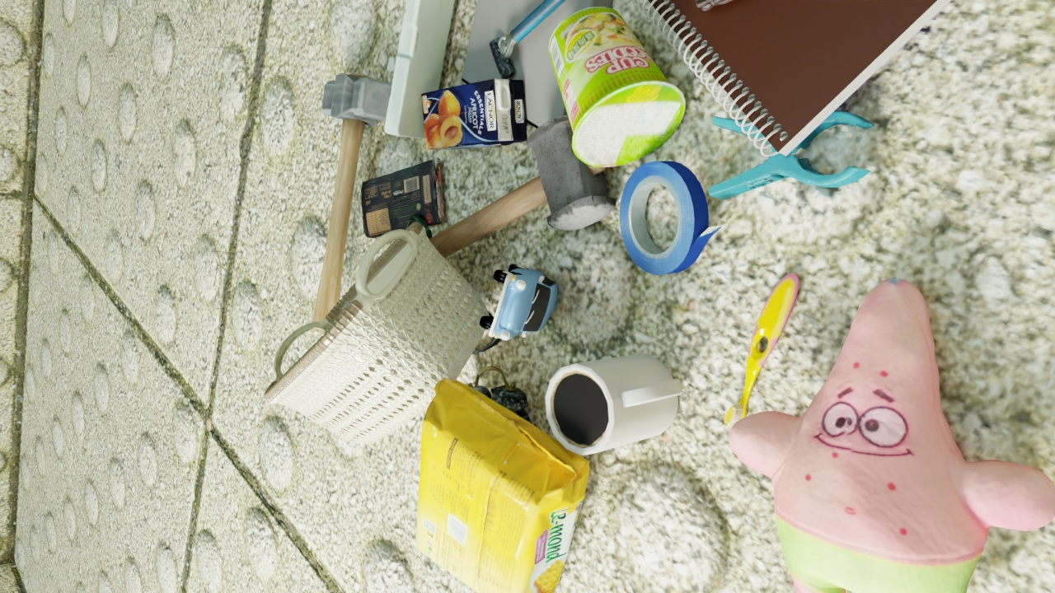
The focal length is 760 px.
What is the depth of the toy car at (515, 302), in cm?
69.4
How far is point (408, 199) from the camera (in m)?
0.903
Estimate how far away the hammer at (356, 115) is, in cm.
94.5
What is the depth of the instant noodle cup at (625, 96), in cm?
64.0
